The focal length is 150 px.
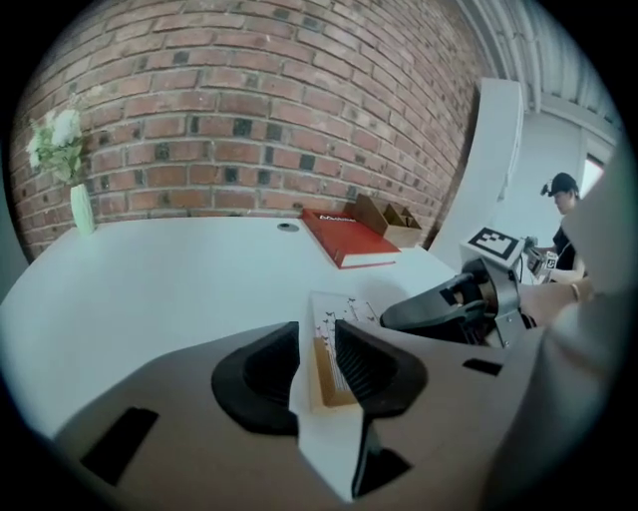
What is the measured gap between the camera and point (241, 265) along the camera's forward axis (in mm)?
228

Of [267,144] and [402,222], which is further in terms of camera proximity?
[402,222]

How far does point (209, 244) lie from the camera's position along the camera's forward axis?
0.826ft

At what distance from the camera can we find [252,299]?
18.2 centimetres

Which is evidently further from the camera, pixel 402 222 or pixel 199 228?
pixel 402 222

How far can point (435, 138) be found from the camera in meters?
0.488

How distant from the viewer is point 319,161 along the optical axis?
0.385 metres

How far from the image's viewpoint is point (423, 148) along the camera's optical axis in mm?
496

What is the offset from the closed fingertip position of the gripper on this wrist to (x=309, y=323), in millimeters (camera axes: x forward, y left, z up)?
(62, 18, -34)

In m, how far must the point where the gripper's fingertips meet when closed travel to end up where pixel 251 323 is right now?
0.098

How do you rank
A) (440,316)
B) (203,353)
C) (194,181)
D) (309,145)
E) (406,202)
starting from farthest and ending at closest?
(406,202) > (309,145) > (194,181) > (440,316) > (203,353)

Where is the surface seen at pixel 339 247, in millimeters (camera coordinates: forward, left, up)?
(278, -41, 9)

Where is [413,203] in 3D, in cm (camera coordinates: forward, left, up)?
(65.7, -47.7, 24.3)

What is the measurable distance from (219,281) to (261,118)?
1.191 feet

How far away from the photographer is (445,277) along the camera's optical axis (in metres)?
0.345

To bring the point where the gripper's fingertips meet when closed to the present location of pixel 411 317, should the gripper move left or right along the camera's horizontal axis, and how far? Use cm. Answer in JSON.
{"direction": "right", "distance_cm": 8.1}

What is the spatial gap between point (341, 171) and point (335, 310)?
0.405 m

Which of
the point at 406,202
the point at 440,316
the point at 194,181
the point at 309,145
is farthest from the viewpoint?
the point at 406,202

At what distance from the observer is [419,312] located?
0.395 feet

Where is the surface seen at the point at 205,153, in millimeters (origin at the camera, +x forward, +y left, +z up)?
(261, 256, 227)

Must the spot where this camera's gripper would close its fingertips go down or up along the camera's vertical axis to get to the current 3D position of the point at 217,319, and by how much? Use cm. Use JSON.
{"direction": "down", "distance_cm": 2.5}

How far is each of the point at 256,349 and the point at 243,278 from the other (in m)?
0.166

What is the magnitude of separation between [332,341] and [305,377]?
0.166 ft

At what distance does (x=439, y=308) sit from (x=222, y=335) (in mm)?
214

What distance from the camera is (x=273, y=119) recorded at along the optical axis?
281mm

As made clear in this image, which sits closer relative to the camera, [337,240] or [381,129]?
[337,240]

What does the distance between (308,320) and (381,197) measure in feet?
1.799
